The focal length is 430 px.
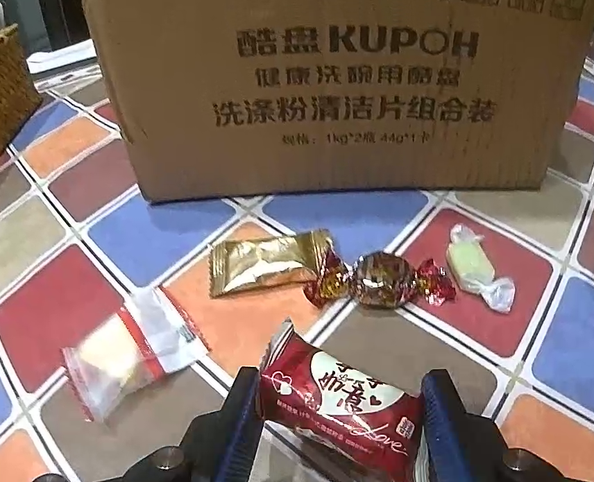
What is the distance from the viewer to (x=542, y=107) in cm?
18.0

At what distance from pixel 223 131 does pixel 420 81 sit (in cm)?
9.4

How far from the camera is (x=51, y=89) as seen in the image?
1.339 ft

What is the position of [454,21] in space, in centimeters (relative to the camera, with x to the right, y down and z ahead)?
(6.3, -9.4, 15.3)

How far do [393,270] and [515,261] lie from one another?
7.0cm

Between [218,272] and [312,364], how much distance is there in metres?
0.09

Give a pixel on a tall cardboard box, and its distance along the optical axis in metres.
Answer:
[341, 71], 0.175 metres

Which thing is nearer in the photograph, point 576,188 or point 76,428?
point 76,428

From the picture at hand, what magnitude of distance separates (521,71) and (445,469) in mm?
172

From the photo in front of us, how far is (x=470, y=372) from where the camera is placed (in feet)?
0.50

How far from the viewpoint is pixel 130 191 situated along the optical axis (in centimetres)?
25.0

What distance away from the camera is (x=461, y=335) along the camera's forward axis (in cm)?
16.4

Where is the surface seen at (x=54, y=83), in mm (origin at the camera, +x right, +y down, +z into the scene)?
(-290, -189, 423)

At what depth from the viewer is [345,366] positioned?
112 mm

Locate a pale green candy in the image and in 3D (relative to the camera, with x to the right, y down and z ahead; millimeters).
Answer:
(477,268), at (79, 12, 175)

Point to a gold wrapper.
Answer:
[268,261]

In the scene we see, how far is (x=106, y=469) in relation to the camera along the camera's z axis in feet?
0.44

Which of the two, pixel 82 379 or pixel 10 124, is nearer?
pixel 82 379

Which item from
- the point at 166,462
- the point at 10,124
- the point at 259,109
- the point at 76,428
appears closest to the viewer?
the point at 166,462

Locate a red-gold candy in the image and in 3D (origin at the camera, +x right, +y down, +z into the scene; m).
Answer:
[381, 280], at (0.034, 0.016, 0.168)

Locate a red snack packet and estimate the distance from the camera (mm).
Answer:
[341,414], 101 mm

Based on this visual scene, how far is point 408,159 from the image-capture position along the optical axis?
21.1 centimetres
